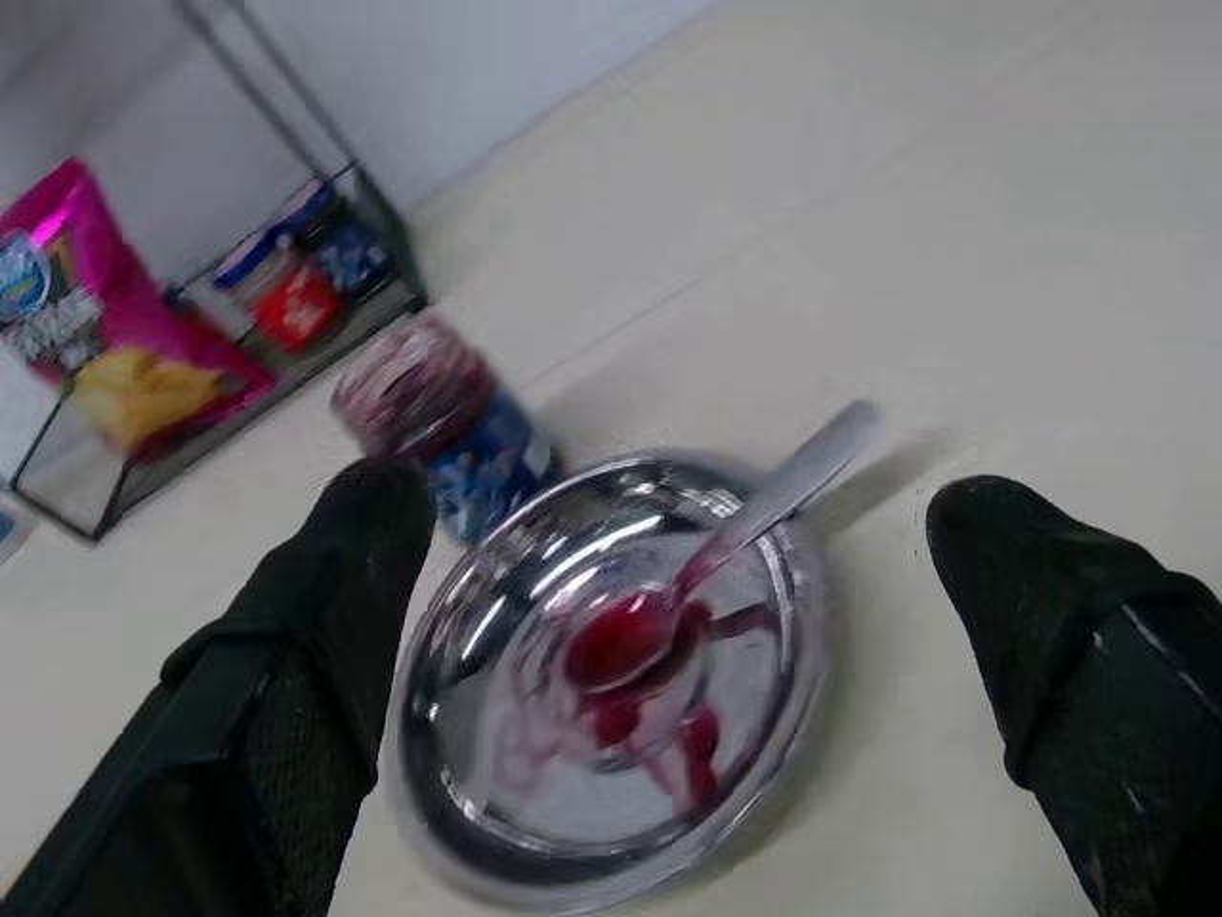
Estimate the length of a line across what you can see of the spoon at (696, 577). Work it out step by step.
Actual size ≈ 12.9 cm
Endpoints: (574, 685), (877, 419)
Apparent size = sqrt((877 - 574)^2 + (685 - 419)^2) = 403 px
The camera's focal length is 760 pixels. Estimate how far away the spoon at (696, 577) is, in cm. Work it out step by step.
Distance = focal length * actual size / apparent size = 760 * 12.9 / 403 = 24.3 cm
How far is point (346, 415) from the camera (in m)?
0.28
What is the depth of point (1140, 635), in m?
0.06
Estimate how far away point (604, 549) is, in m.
0.27
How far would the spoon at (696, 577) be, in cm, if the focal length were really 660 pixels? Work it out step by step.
Distance = focal length * actual size / apparent size = 660 * 12.9 / 403 = 21.1 cm
